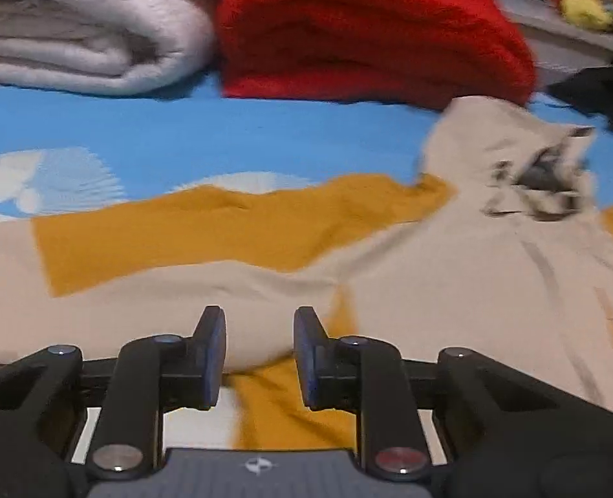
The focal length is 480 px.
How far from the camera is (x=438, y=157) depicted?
23.72 inches

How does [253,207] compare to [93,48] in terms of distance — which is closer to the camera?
[253,207]

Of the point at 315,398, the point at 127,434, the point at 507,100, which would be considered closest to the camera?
the point at 127,434

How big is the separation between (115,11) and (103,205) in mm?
343

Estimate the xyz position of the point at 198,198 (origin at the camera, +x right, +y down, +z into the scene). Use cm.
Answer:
(-10.9, -5.1, 48.1)

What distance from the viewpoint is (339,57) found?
0.702m

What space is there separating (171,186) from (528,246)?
0.396 metres

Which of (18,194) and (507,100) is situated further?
(507,100)

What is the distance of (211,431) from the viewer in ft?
0.947

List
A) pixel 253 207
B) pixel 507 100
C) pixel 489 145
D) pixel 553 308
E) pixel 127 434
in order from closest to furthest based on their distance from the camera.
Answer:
1. pixel 127 434
2. pixel 553 308
3. pixel 253 207
4. pixel 489 145
5. pixel 507 100

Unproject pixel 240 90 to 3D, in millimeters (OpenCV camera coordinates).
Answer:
(-103, -247, 727)

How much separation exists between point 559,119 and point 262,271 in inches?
28.83

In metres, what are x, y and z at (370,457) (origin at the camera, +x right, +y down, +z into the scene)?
(0.010, 0.030, 0.065)

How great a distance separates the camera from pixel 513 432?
67 mm

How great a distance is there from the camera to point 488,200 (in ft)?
1.786

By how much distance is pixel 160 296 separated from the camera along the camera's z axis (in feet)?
1.227

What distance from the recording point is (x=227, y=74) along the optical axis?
0.743 m

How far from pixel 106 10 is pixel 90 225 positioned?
0.384m

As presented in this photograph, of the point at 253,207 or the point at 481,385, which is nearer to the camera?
the point at 481,385

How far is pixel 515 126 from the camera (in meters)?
0.667

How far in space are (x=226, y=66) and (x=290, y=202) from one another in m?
0.379

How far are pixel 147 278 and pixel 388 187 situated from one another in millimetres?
290

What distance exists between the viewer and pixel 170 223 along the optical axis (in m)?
0.445
